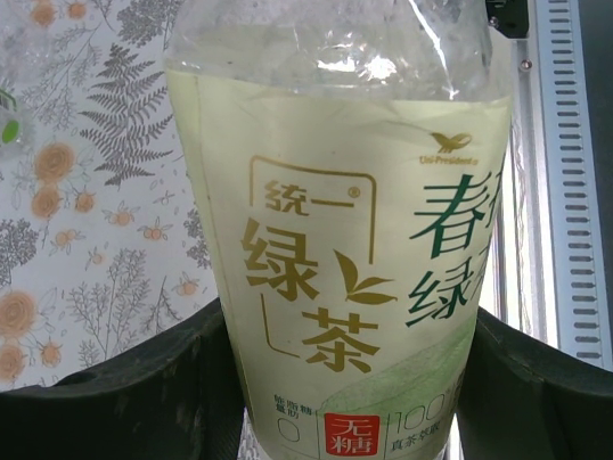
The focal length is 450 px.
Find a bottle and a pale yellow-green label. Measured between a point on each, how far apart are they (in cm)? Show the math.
Bottle: pixel (340, 93), depth ~ 5.9 cm
Pale yellow-green label: pixel (346, 211), depth ~ 6.7 cm
Difference in the image plane ~ 1.5 cm
Depth difference = 6.7 - 5.9 = 0.8 cm
Distance = sqrt(difference in the image plane**2 + depth difference**2) = sqrt(1.5**2 + 0.8**2) = 1.7 cm
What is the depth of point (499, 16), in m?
0.42
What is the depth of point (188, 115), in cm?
6.9
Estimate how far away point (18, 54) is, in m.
0.47
